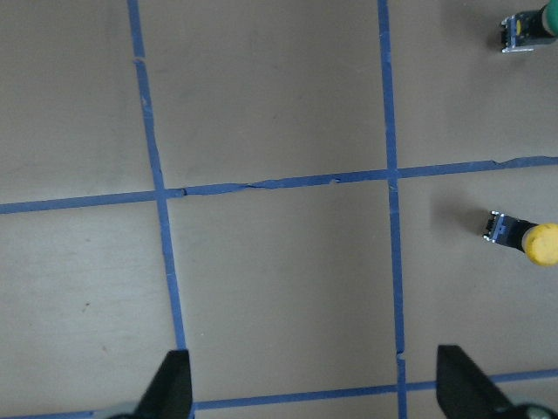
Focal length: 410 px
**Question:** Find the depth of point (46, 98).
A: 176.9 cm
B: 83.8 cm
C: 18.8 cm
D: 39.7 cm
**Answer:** D: 39.7 cm

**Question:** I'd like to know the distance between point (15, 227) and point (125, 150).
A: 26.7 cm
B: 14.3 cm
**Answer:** B: 14.3 cm

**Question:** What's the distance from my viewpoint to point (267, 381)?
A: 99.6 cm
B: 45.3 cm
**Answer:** B: 45.3 cm

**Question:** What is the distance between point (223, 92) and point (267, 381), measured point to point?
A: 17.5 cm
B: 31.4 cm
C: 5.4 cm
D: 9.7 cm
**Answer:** B: 31.4 cm

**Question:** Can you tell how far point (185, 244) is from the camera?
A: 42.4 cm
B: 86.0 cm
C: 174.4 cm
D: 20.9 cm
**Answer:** A: 42.4 cm

